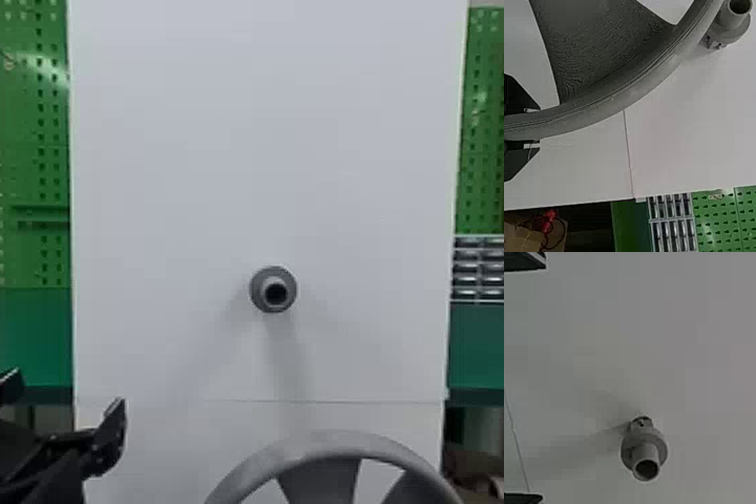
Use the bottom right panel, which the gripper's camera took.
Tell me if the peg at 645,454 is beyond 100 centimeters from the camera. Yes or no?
No.
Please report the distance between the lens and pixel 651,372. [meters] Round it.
Looks like 0.49 meters.
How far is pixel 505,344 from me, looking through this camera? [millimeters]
Roughly 470 millimeters from the viewpoint.
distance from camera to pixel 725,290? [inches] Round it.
Looks like 18 inches.
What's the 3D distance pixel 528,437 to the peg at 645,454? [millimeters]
They're about 205 millimeters apart.
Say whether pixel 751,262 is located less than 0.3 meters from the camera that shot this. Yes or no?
No.
